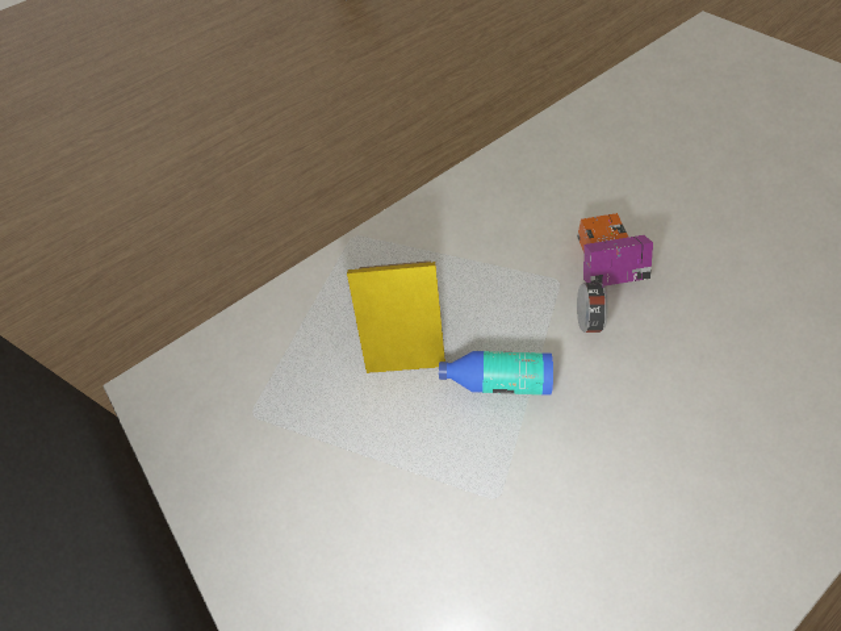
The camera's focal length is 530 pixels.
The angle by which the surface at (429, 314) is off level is 65°.
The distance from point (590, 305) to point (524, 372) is 16 cm.
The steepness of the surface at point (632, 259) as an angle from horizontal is 64°.
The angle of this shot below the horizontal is 56°.
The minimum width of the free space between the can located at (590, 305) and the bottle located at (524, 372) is 8 cm.
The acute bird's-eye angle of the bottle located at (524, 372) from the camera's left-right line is 5°.
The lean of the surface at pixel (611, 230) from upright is 90°.
